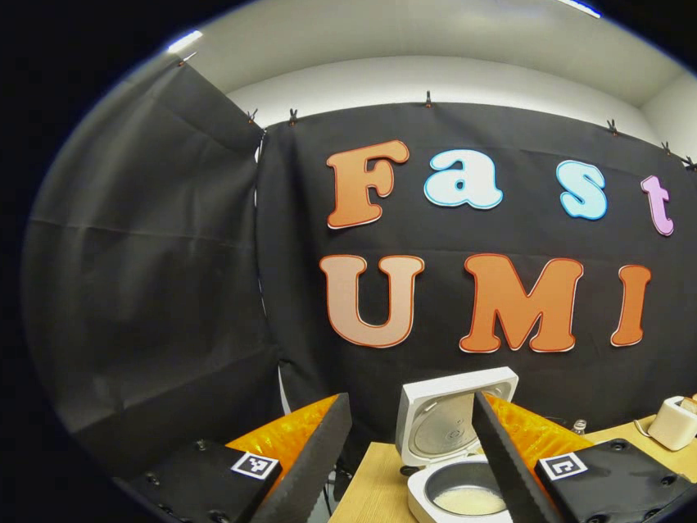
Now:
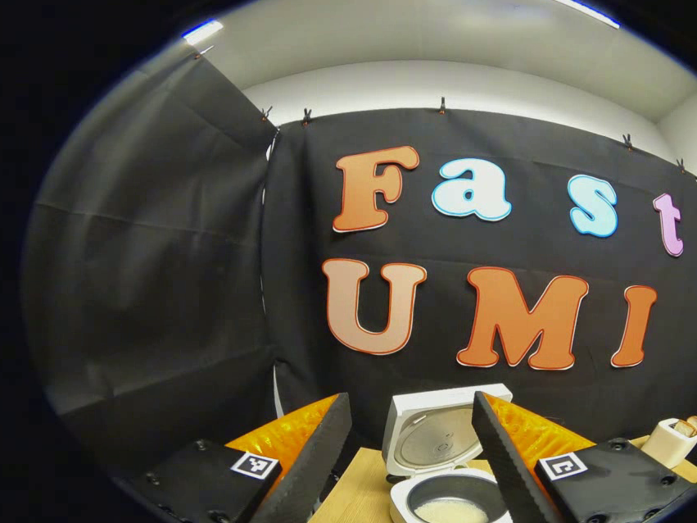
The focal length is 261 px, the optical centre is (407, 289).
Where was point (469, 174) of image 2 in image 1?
[459, 164]
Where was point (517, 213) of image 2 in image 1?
[508, 200]
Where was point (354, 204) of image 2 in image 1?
[347, 200]
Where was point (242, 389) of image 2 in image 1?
[249, 392]
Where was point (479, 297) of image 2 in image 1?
[477, 284]
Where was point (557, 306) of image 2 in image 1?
[554, 288]
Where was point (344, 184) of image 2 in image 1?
[336, 181]
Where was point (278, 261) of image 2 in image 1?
[275, 262]
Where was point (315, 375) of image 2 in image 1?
[320, 373]
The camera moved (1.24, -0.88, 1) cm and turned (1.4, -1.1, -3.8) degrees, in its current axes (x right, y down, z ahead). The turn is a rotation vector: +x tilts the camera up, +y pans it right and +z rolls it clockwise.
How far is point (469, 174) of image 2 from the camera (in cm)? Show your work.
In image 1: (459, 164)
Lens distortion: too large to triangulate
Depth ≈ 70.3 cm
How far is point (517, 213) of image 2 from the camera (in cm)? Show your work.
In image 1: (508, 200)
Lens distortion: too large to triangulate
Depth ≈ 66.7 cm
